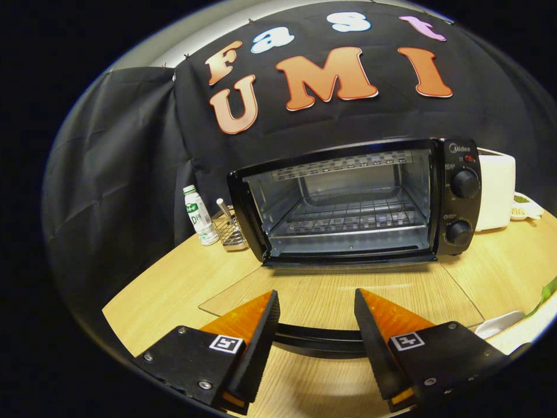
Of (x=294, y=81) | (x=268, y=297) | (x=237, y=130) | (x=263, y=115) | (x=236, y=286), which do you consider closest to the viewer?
(x=268, y=297)

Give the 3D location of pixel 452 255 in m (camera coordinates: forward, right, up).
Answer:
(0.183, 0.252, -0.077)

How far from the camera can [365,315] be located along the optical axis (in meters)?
0.10

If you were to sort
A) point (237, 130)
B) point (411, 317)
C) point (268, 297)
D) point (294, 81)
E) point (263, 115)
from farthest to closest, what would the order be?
point (237, 130) → point (263, 115) → point (294, 81) → point (268, 297) → point (411, 317)

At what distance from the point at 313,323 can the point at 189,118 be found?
115.0cm

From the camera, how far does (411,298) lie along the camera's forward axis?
0.16 metres

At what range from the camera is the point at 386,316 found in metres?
0.08

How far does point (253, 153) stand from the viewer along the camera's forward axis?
794mm

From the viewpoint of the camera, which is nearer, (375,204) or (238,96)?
(375,204)

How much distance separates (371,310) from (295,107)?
74.5 cm

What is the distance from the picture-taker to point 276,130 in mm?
702

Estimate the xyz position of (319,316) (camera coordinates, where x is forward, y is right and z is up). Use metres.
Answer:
(0.198, 0.045, -0.153)

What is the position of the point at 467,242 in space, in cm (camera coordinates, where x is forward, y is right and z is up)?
(14.5, 23.4, -4.7)

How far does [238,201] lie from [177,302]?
0.28 meters

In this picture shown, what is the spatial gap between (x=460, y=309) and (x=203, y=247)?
0.59 meters

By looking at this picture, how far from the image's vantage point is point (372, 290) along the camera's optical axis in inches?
8.04

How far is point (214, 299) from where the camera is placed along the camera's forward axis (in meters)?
0.29

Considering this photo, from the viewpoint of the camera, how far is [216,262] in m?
0.41

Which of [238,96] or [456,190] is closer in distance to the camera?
[456,190]

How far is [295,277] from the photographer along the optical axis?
11.19 inches

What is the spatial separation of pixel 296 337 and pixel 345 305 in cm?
12.1

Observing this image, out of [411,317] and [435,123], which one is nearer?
[411,317]

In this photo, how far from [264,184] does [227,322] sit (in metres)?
0.25
